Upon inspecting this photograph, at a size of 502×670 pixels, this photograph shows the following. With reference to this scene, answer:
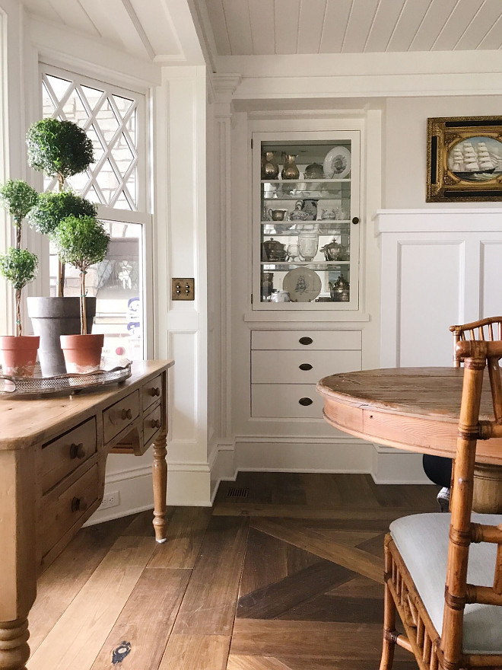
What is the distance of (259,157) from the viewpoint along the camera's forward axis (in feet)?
10.7

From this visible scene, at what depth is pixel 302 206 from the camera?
10.9ft

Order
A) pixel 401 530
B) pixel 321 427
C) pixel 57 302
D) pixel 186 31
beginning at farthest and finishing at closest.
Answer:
pixel 321 427 > pixel 186 31 > pixel 57 302 > pixel 401 530

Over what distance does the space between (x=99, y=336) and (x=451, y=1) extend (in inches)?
96.7

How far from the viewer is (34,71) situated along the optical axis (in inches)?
83.6

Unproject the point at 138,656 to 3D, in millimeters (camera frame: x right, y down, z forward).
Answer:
(-343, 984, 1459)

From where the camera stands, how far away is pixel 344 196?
3289 millimetres

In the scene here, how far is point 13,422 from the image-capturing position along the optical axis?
98 centimetres

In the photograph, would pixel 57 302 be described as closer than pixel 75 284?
Yes

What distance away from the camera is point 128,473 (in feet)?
8.27

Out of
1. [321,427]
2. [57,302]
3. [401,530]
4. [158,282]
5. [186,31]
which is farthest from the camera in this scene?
[321,427]

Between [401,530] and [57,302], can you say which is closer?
[401,530]

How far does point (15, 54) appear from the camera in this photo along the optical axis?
2008 mm

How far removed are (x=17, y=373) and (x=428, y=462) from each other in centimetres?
165

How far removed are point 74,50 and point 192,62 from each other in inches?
23.8

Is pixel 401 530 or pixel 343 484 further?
pixel 343 484

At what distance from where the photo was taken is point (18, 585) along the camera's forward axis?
87 cm

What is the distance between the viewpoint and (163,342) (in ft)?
8.70

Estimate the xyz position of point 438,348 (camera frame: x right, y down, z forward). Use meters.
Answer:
(1.18, 0.08, 3.01)

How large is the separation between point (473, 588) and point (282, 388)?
2472 mm

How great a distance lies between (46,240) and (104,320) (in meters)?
0.51

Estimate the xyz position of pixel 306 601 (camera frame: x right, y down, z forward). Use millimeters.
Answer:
(206, 979, 1755)

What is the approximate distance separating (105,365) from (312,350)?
1.88 metres
